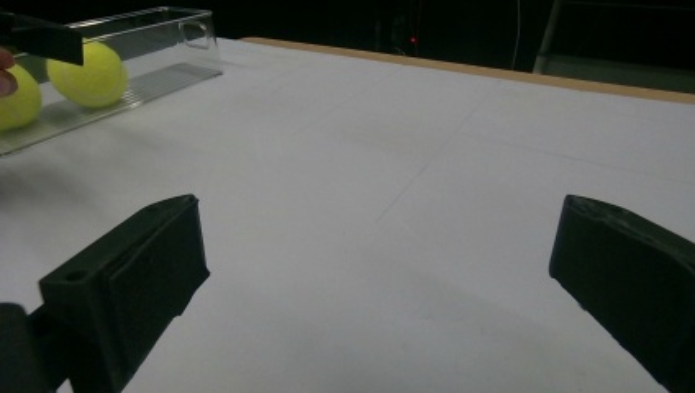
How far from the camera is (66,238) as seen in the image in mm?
213

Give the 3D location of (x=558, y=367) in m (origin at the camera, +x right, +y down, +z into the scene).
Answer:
(0.084, 0.068, 0.140)

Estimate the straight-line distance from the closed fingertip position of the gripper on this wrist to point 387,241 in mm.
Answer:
91

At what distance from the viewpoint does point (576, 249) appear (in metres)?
0.077

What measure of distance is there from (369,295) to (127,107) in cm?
34.2

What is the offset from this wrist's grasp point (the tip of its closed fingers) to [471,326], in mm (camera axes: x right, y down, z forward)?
(46, 51, 44)

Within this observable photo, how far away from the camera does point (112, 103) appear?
0.357 meters

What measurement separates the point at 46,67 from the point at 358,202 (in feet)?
0.988

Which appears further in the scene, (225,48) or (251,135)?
(225,48)

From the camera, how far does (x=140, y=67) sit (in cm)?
36.8

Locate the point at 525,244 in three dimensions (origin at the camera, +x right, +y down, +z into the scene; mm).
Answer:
(97, 27, 194)

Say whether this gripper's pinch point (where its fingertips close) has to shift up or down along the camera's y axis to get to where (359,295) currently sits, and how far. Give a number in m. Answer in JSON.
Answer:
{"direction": "down", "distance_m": 0.041}

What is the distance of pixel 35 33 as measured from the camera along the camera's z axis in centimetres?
23.4

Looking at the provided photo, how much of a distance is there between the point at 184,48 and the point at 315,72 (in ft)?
0.498

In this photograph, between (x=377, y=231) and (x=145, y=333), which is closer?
(x=145, y=333)

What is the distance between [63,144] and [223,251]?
0.228 meters

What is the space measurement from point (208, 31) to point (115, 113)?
0.143m

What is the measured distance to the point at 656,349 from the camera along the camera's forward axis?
0.204 feet

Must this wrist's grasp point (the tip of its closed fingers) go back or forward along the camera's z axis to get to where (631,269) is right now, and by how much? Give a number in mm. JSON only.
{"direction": "back", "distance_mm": 47}

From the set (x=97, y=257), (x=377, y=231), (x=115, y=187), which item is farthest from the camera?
(x=115, y=187)

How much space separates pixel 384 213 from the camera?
0.220 metres

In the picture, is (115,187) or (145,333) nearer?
(145,333)

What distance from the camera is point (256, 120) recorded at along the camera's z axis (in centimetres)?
33.6

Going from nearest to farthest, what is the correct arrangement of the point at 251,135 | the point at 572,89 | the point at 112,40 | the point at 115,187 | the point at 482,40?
the point at 115,187 → the point at 251,135 → the point at 112,40 → the point at 572,89 → the point at 482,40

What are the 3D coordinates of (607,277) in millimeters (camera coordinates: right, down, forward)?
(52, 16, 70)

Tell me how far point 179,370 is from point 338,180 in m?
0.148

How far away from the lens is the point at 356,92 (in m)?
0.385
